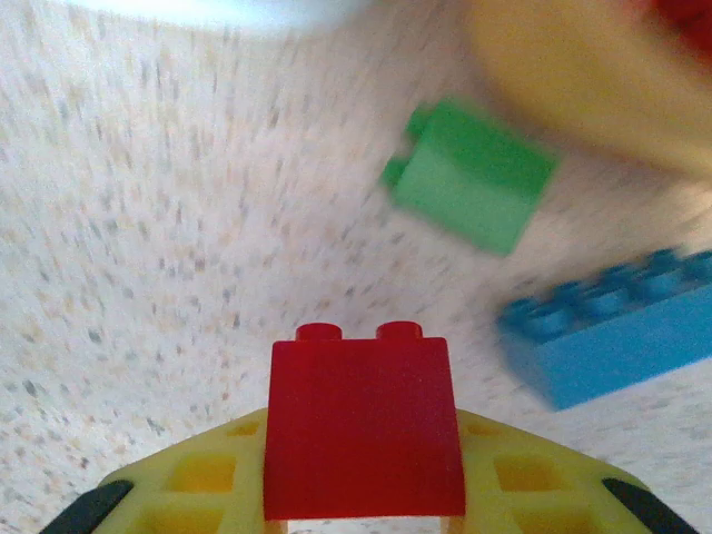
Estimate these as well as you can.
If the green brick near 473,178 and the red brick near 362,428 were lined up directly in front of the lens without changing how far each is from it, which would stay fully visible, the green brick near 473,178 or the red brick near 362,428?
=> The red brick
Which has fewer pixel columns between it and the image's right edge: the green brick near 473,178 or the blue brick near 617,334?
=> The blue brick
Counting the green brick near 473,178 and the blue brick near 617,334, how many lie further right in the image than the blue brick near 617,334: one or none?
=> None
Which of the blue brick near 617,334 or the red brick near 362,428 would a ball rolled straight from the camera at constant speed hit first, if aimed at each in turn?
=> The red brick
